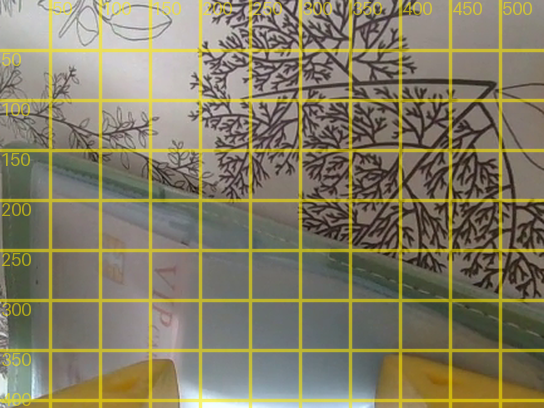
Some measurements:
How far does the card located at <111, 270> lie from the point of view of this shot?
12.2 cm
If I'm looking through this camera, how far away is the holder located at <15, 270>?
14.8 cm
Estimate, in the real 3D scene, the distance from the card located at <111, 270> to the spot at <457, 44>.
9.2 cm
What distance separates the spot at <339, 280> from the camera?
9.5 cm
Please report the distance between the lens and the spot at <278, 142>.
10.2 cm
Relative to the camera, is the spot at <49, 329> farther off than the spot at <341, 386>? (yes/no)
yes
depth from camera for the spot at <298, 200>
10.2 cm
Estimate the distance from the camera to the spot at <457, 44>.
8.0 cm
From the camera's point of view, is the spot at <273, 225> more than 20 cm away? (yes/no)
no
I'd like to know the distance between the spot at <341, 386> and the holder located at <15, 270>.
10.5 cm
